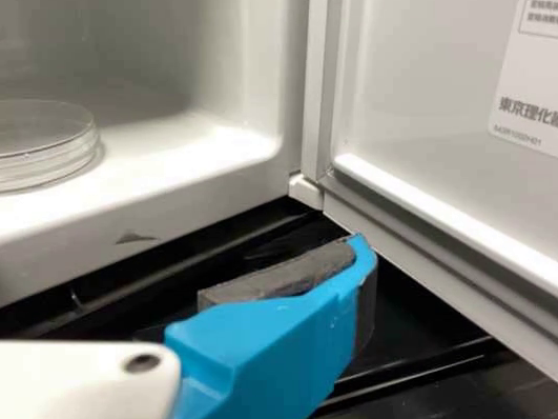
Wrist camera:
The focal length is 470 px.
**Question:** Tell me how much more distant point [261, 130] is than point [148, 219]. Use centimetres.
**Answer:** 5

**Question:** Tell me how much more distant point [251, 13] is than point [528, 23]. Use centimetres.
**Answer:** 12

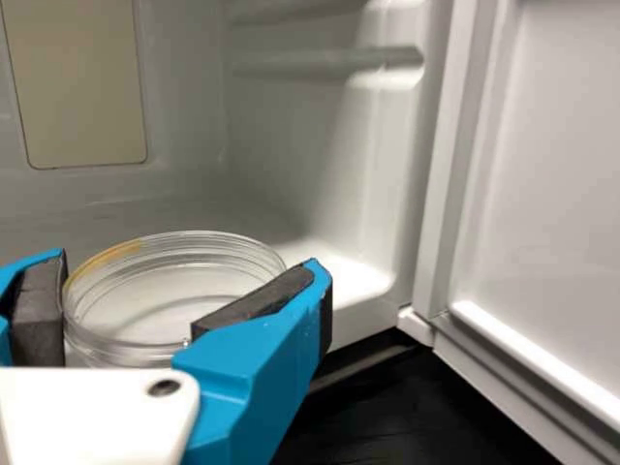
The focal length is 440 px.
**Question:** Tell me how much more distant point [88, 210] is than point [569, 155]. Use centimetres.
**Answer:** 25

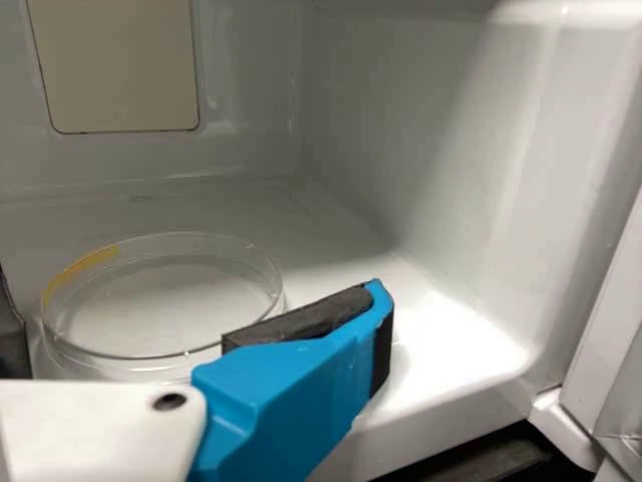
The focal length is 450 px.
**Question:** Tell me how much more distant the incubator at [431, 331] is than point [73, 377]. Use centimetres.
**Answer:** 4

